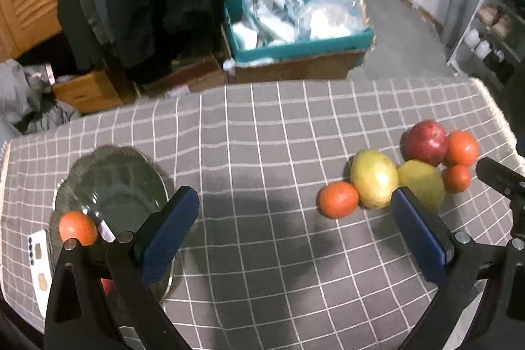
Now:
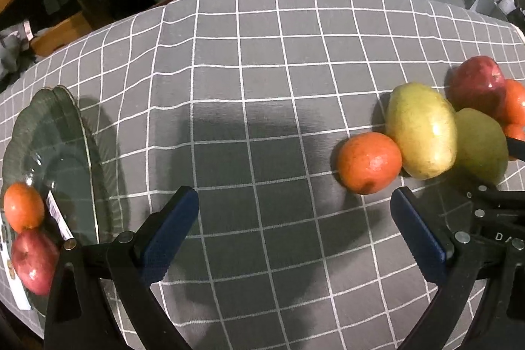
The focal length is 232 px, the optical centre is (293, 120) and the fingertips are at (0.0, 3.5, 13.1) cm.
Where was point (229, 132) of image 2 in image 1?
[254, 184]
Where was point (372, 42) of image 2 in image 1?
[344, 121]
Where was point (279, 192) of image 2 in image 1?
[284, 218]
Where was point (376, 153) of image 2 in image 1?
[340, 194]
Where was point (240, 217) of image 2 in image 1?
[260, 234]
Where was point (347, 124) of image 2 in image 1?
[326, 177]
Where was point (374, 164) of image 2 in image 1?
[339, 200]
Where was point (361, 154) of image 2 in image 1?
[332, 195]
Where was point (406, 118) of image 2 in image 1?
[359, 172]
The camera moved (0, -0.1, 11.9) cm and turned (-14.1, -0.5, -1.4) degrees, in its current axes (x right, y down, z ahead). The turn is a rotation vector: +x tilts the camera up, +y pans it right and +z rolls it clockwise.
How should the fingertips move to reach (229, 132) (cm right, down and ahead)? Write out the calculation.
Same point in image 1: (254, 184)
Lens distortion: too large to triangulate
Estimated depth: about 16.7 cm
Right of the camera = (x - centre x) * depth / focal length = (229 - 293) * 16.7 / 232 = -4.6 cm
Down from the camera = (y - centre y) * depth / focal length = (132 - 120) * 16.7 / 232 = 0.9 cm
Offset = (right, down, depth) - fingertips = (-4.6, 0.9, 16.7) - (0.0, 3.5, 13.1) = (-4.6, -2.6, 3.6) cm
Between the fingers? no
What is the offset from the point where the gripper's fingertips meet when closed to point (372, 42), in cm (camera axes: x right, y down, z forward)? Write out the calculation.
Same point in image 1: (344, 121)
Lens distortion: too large to triangulate
Estimated depth: about 22.5 cm
Right of the camera: about 8.4 cm
Down from the camera: about -8.3 cm
Offset = (right, down, depth) - fingertips = (8.4, -8.3, 22.5) - (0.0, 3.5, 13.1) = (8.4, -11.8, 9.4) cm
Between the fingers? no
